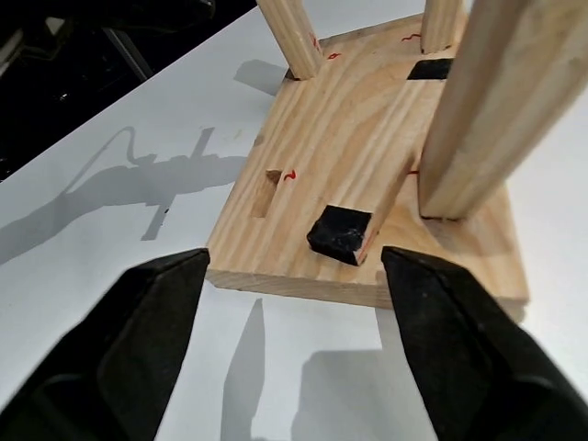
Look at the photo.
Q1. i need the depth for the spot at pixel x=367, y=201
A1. 0.133 metres

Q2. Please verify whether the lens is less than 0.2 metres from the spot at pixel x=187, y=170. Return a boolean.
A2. False

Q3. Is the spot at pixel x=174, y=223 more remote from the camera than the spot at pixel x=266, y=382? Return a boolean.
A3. True

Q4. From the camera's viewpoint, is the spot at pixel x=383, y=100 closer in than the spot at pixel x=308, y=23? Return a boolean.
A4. True

